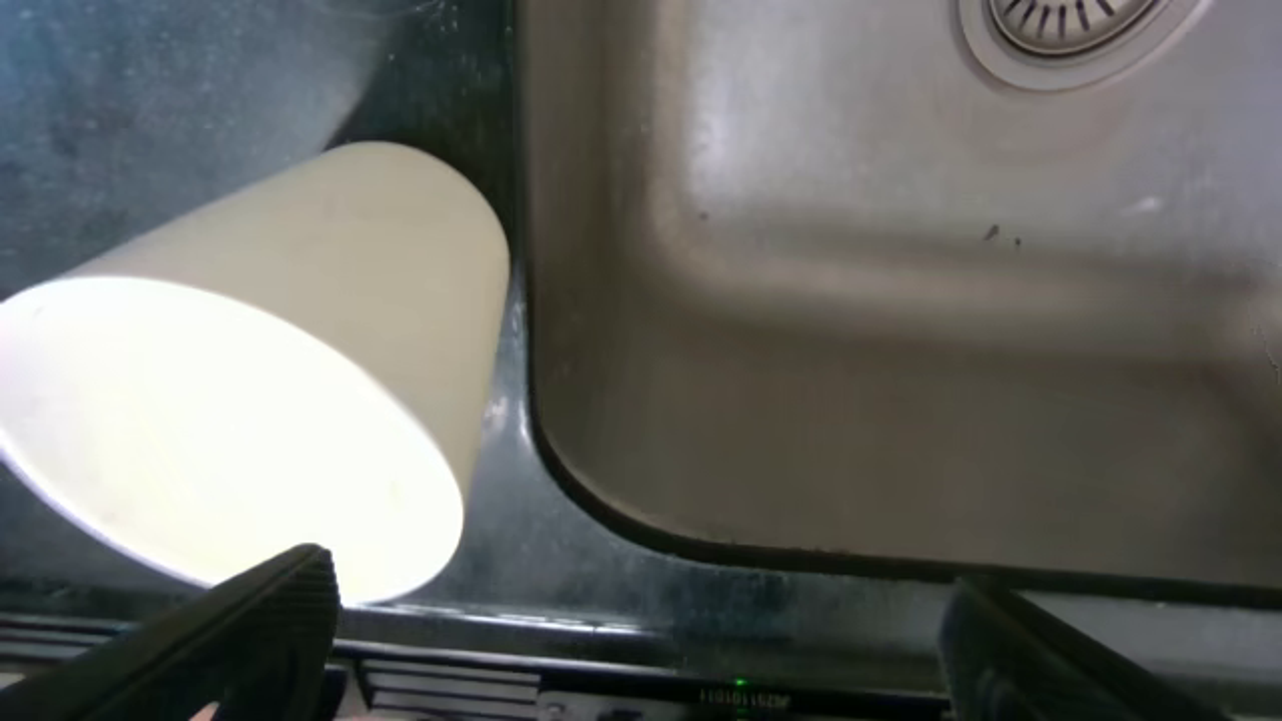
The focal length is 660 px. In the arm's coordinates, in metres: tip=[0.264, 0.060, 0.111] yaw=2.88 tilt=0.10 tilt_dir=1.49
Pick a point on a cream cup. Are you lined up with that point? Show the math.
Cream cup: at (261, 401)
Spot straight below the gripper: (665, 66)
Error right in the image ~ -0.061 m
Error up in the image ~ 0.018 m (measured parallel to the ground, though from here the point appears below the landing spot)
Image right, in the arm's axes = (cos(yaw), sin(yaw)) = (cos(2.88), sin(2.88)) = (-0.966, 0.259)
Image up, in the arm's axes = (-sin(yaw), cos(yaw)) = (-0.259, -0.966)
Move = error right * image right + error up * image up = -0.061 * (-0.966, 0.259) + 0.018 * (-0.259, -0.966) = (0.054, -0.033) m
Goal = tip + move = (0.264, 0.060) + (0.054, -0.033) = (0.318, 0.027) m
Length of the move = sqrt(0.054**2 + (-0.033)**2) = 0.063 m
Lined up (within 0.02 m)? 0.063 >= 0.02, so no
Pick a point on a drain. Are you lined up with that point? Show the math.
Drain: at (1082, 31)
Spot straight below the gripper: (665, 66)
Error right in the image ~ 0.185 m
Error up in the image ~ 0.005 m
Image right, in the arm's axes = (cos(yaw), sin(yaw)) = (cos(2.88), sin(2.88)) = (-0.966, 0.259)
Image up, in the arm's axes = (-sin(yaw), cos(yaw)) = (-0.259, -0.966)
Move = error right * image right + error up * image up = 0.185 * (-0.966, 0.259) + 0.005 * (-0.259, -0.966) = (-0.180, 0.043) m
Goal = tip + move = (0.264, 0.060) + (-0.180, 0.043) = (0.084, 0.103) m
Length of the move = sqrt((-0.180)**2 + 0.043**2) = 0.185 m
Lined up (within 0.02 m)? 0.185 >= 0.02, so no
